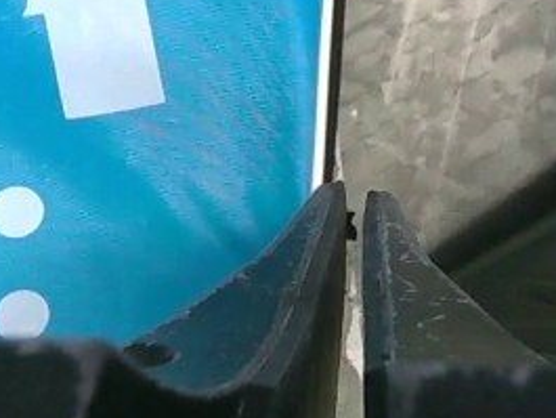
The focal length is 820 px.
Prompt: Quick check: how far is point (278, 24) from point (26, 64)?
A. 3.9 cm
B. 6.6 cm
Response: B

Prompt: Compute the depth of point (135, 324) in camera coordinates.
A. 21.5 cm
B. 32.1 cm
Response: A

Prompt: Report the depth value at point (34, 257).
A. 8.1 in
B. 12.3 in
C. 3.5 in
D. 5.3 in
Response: A

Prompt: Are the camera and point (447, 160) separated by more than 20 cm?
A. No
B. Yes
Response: B

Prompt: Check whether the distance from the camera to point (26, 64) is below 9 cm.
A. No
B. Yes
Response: A

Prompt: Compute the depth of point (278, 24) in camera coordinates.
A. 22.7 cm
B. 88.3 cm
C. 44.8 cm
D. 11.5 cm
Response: A

